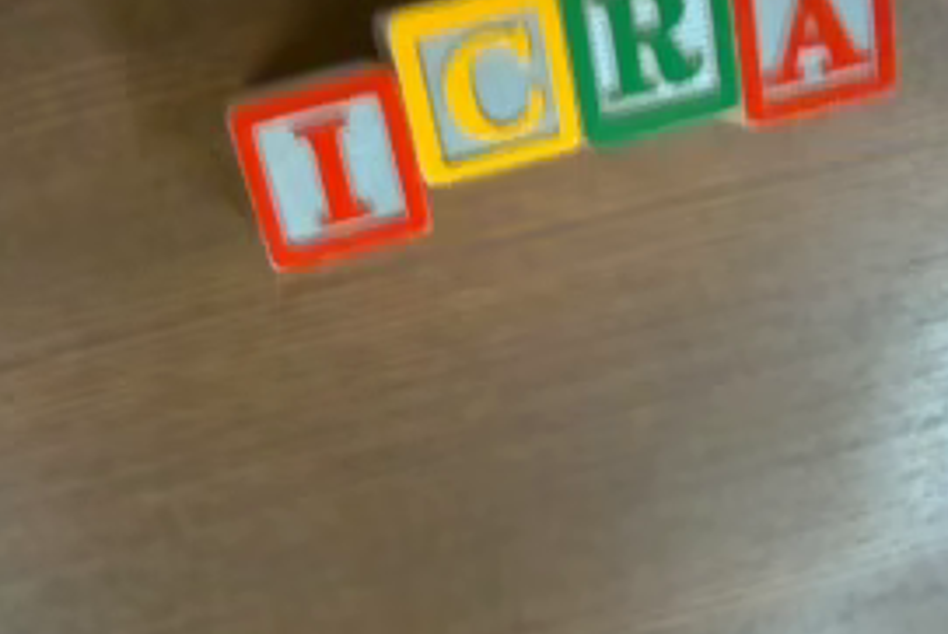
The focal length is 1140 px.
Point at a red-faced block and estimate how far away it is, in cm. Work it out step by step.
Position in the image: (341, 204)
Edge pixels: (306, 83), (355, 255)
Span in pixels = √((355 − 306)² + (255 − 83)²) = 179 px
Real span ≈ 3.0 cm
Distance from the camera = focal length × real span / span in pixels = 1140 × 3.0 / 179 = 19.1 cm
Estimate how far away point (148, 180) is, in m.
0.224
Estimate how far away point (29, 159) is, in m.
0.219
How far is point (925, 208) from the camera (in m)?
0.252
